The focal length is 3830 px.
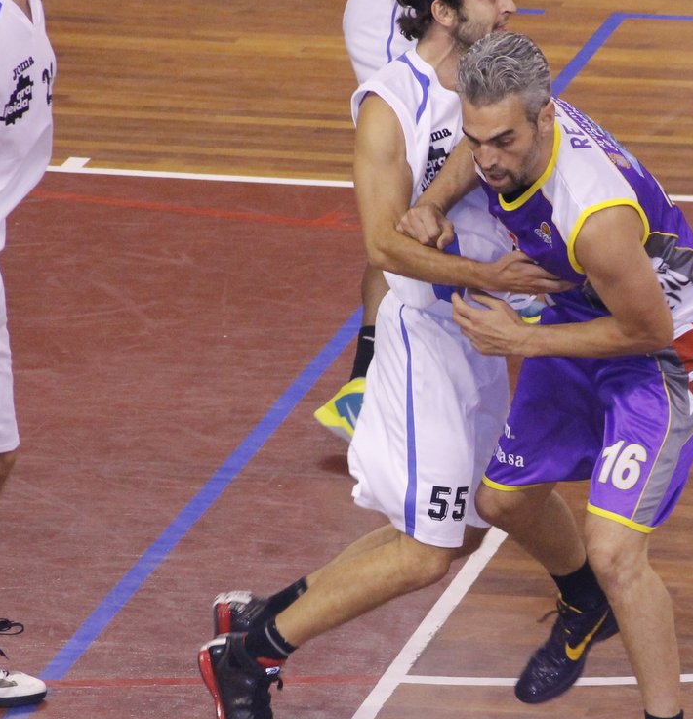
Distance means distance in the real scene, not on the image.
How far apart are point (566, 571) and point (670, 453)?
4.22 ft

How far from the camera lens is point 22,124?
9.59 m

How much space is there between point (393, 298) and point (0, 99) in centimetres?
140

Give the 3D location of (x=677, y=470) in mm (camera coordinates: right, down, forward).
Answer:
(815, 273, 9418)

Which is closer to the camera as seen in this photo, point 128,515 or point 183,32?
point 128,515

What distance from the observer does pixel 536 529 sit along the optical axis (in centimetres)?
1036

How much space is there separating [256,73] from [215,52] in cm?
82

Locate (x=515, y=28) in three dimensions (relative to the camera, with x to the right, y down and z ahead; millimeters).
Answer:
(1021, -1992, 23113)

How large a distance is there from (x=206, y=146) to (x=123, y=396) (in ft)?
18.0

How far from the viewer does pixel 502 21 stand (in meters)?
9.85

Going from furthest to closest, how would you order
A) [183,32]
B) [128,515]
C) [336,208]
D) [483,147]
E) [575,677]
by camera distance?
[183,32], [336,208], [128,515], [575,677], [483,147]

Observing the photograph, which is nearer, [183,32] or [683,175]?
[683,175]

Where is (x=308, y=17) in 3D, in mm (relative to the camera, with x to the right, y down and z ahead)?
(-237, -2153, 24133)

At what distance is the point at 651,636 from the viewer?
922 centimetres

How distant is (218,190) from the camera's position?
61.1 ft

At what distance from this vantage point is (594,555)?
9291 millimetres

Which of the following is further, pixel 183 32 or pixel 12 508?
pixel 183 32

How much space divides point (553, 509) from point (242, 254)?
6.73 meters

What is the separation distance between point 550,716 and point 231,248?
692 cm

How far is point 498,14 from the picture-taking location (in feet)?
32.1

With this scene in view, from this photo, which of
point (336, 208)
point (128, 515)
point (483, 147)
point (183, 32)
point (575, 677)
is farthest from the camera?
point (183, 32)

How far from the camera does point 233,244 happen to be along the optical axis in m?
17.3

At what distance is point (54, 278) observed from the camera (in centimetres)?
1654
